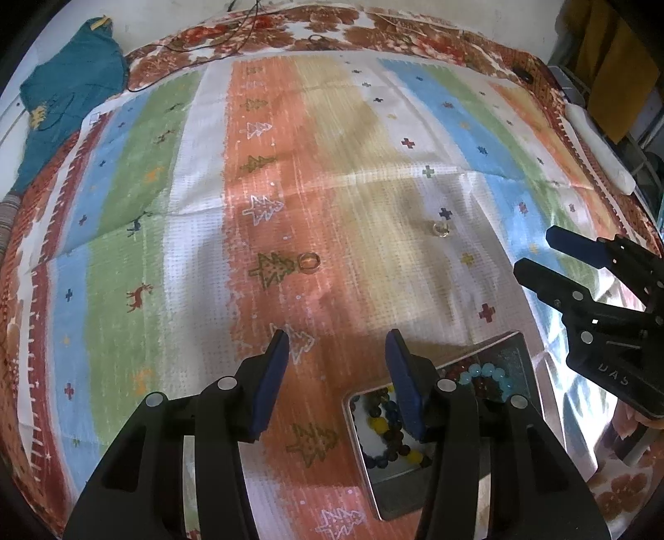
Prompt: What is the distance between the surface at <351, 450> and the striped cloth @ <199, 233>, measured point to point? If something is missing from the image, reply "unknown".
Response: My estimate is 0.237 meters.

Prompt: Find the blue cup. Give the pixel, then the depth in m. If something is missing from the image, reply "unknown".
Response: unknown

